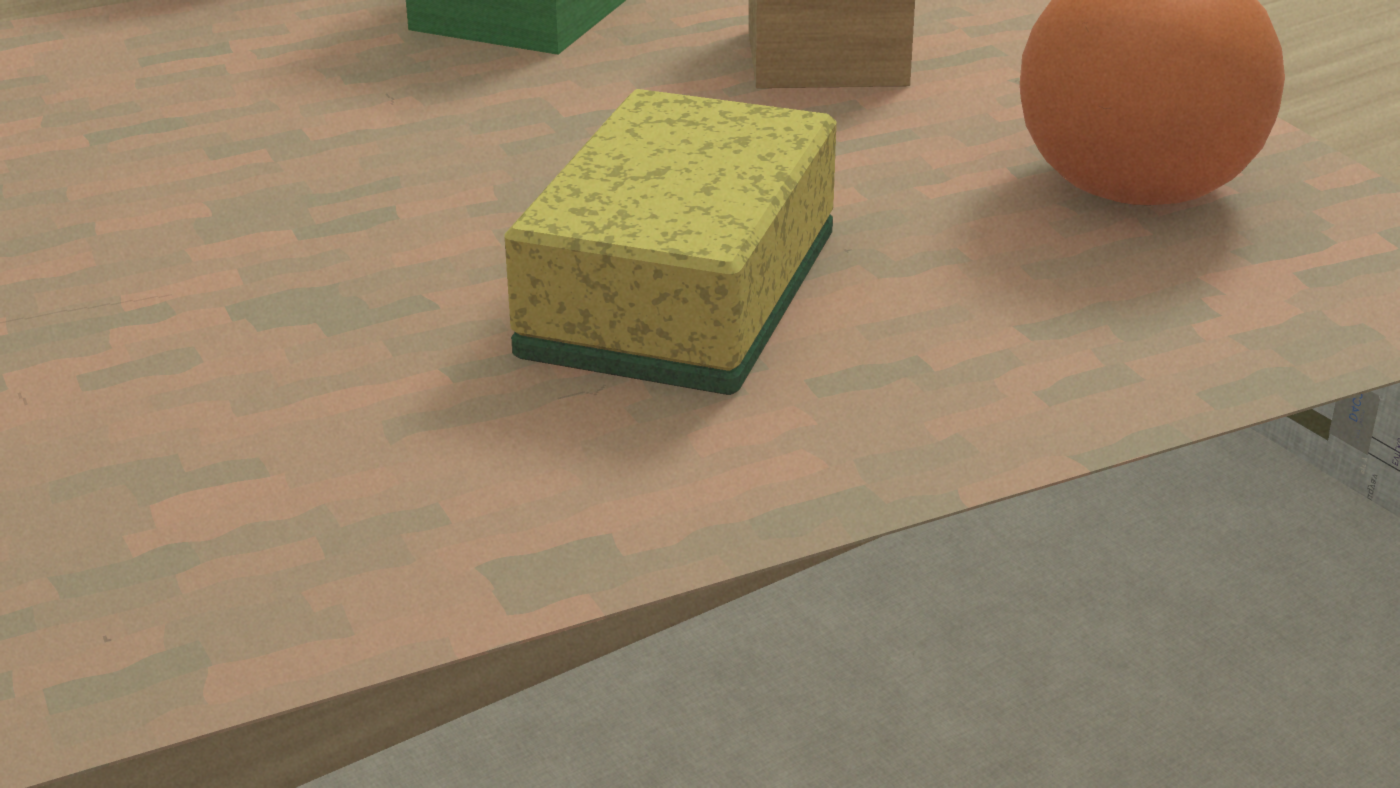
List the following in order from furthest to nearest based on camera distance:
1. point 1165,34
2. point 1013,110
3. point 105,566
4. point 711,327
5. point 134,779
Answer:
point 1013,110 > point 1165,34 > point 711,327 > point 105,566 > point 134,779

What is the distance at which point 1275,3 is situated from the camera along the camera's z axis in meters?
0.651

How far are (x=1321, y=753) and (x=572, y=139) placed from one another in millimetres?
1165

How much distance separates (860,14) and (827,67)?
0.064ft

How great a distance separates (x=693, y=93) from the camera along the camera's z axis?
0.587 m

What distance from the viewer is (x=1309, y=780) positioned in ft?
4.932

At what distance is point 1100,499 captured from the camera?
1824mm

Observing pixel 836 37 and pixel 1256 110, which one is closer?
pixel 1256 110

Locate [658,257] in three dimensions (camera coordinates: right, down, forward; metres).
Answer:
(-0.009, -0.031, 0.428)

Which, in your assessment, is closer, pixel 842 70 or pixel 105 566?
pixel 105 566

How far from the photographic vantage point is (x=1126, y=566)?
1736mm

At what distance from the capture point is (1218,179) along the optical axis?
500 mm

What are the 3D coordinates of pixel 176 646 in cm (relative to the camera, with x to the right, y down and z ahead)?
(-10.0, 4.8, 36.7)

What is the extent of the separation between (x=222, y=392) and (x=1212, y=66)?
25.6cm

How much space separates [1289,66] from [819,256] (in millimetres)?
200

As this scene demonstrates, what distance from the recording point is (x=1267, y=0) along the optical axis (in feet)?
2.144

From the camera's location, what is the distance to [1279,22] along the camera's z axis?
25.06 inches
